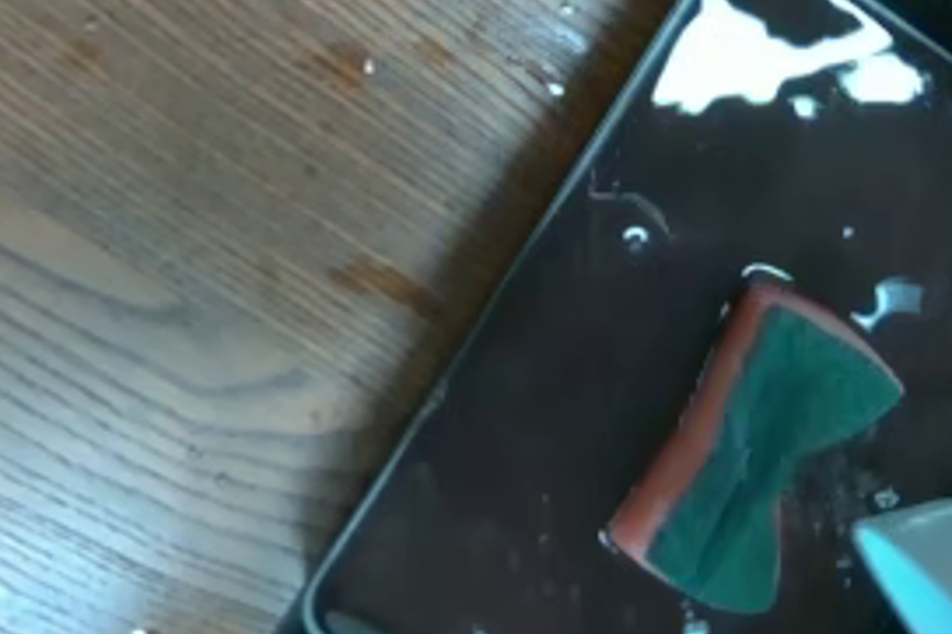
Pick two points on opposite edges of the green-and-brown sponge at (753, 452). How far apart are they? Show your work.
Physical size ≈ 9.3 cm
Endpoints: (672, 585), (835, 320)
Size in the image = √((835 − 672)² + (585 − 320)²) = 311 px
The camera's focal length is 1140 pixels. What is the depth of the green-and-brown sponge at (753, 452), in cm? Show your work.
Depth = focal length × physical size ÷ size in the image = 1140 × 9.3 ÷ 311 = 34.1 cm
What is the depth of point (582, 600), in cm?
36.3
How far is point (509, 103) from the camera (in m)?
0.329
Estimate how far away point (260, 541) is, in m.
0.349
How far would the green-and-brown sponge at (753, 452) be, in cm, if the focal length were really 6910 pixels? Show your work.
Depth = focal length × physical size ÷ size in the image = 6910 × 9.3 ÷ 311 = 206.6 cm
